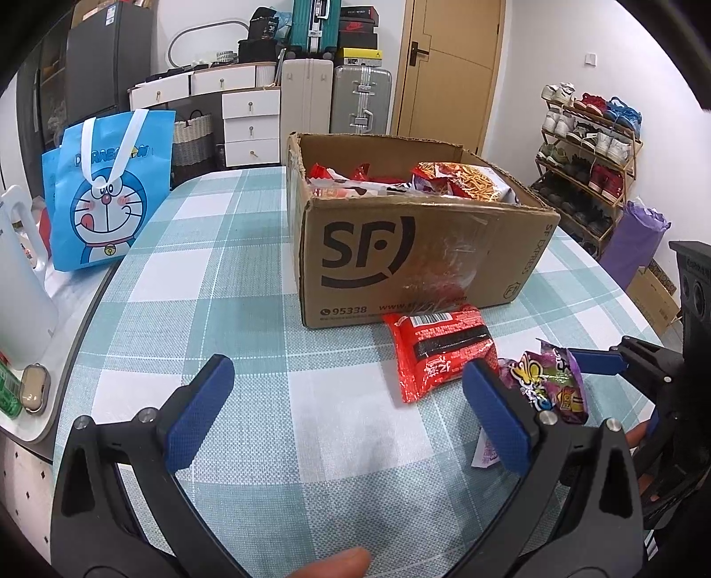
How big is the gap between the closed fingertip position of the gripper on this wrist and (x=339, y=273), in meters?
0.047

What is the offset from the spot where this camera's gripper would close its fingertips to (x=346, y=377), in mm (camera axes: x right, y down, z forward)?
(0, 29, 36)

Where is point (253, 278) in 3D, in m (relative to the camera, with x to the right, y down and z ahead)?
(-0.082, 0.000, 0.231)

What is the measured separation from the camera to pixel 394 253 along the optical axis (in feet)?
0.513

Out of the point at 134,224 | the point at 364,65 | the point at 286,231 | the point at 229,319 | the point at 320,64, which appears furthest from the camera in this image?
the point at 364,65

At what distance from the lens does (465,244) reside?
0.163 metres

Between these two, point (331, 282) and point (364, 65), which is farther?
point (364, 65)

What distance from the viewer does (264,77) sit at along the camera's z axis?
1205 millimetres

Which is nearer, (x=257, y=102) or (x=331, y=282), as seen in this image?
(x=331, y=282)

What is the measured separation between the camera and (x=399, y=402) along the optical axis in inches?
6.11

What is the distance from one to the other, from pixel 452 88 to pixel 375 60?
877mm

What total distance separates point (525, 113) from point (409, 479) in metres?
2.499

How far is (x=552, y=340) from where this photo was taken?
19.8cm

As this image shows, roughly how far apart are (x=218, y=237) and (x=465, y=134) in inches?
98.61

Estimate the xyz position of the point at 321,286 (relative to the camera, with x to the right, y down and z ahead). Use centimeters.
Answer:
(-1.5, 0.5, 16.3)

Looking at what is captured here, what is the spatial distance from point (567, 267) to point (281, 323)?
38.5cm

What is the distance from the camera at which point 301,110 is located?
135.5cm

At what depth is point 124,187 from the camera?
1.001 feet

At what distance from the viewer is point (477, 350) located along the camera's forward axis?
0.158 meters

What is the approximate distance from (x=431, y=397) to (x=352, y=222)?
11.9 cm

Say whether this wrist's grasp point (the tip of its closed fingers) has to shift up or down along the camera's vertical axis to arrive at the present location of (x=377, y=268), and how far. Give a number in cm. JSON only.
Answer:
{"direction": "up", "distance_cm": 4.0}

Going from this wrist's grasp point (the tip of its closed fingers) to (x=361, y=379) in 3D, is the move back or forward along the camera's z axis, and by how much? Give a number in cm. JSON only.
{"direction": "forward", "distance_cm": 3.6}

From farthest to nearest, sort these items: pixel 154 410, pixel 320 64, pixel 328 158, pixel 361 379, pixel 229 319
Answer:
pixel 320 64, pixel 328 158, pixel 229 319, pixel 361 379, pixel 154 410

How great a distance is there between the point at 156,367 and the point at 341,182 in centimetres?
17.3

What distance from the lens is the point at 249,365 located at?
0.165m

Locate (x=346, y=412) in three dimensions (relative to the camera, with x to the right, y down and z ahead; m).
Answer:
(0.000, 0.079, 0.148)

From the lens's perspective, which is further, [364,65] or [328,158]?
[364,65]
